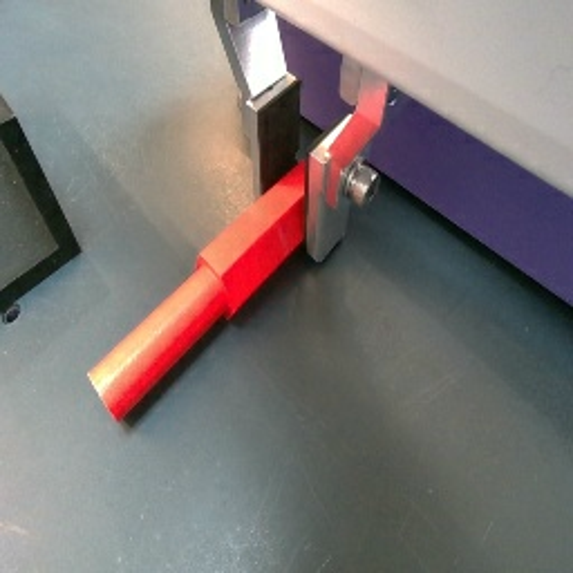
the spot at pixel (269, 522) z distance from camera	10.0 centimetres
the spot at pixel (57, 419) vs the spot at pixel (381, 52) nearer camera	the spot at pixel (381, 52)
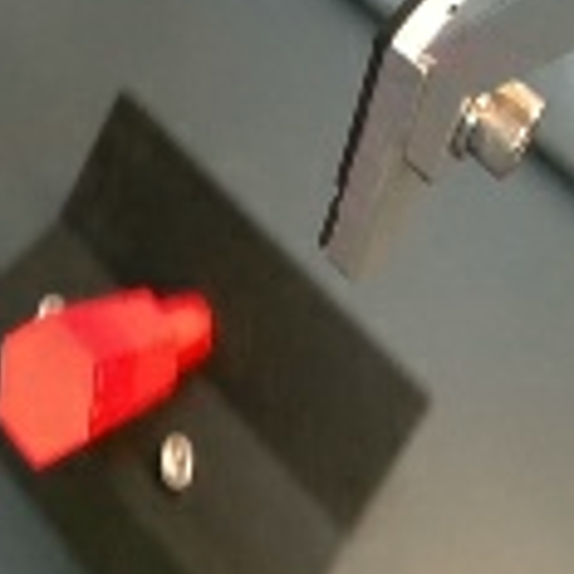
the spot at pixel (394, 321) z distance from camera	29.0 centimetres
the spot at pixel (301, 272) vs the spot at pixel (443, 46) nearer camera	the spot at pixel (443, 46)
